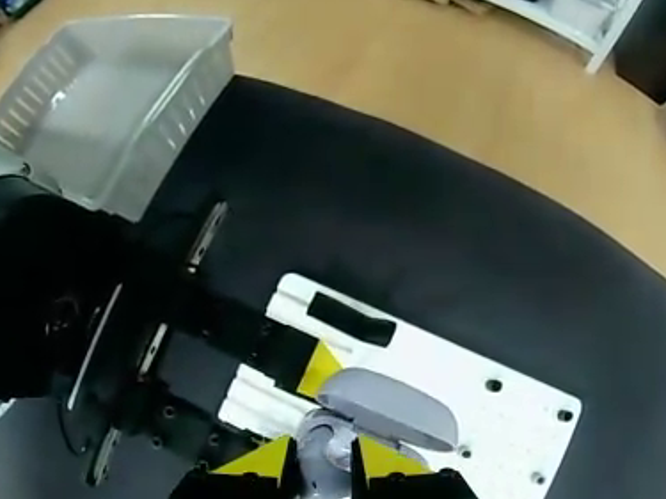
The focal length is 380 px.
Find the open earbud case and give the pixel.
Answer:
[324,443]

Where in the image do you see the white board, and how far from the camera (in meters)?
(489,425), 0.269 meters

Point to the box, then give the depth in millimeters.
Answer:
(118,103), 417 millimeters

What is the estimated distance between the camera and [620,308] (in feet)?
0.979

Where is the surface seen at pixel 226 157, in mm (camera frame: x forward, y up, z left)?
(366, 96, 107)

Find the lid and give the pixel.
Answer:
(391, 409)

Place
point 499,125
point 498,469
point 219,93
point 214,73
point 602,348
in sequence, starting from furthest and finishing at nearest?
point 499,125 → point 219,93 → point 214,73 → point 602,348 → point 498,469

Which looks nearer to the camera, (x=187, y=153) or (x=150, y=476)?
(x=150, y=476)

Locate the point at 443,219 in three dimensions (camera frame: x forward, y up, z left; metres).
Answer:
(0.335, 0.029, -0.100)

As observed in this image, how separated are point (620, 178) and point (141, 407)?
1.649 metres

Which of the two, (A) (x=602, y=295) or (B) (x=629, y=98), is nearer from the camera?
(A) (x=602, y=295)

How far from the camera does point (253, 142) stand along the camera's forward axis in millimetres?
370

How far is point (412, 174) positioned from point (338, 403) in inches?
11.00

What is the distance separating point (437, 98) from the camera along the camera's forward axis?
1.290 metres

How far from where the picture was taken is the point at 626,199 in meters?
1.138

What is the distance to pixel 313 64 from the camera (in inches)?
53.82

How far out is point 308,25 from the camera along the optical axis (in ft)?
4.765

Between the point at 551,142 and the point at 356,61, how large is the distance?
0.810 m

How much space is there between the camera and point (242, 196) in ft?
1.151

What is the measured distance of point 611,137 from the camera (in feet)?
4.034

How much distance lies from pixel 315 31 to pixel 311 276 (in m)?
1.486
